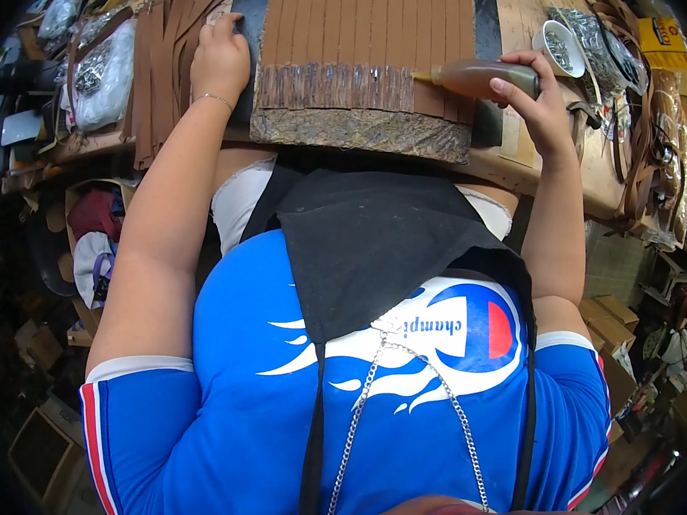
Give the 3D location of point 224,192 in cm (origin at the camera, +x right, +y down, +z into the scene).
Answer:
(-18.1, -9.8, 36.4)

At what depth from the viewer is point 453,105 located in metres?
0.278

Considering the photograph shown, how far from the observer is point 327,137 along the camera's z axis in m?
0.303

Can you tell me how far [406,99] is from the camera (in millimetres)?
281

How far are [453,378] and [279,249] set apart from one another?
0.479ft

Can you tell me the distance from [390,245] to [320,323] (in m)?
0.074

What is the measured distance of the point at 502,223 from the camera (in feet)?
1.353

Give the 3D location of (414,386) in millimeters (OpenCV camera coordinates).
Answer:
(43, 79, 145)

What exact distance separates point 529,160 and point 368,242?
0.347m

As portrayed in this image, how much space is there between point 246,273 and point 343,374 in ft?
0.307

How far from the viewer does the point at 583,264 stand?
0.763ft

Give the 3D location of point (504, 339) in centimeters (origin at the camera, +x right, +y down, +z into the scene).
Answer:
(11.7, 6.0, 15.9)

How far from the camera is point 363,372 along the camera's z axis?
0.144 m

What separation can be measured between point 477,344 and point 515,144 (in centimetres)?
33.1

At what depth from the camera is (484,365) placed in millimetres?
149

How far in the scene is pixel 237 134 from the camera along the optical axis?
0.344 meters

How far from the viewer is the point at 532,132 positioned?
0.206 m
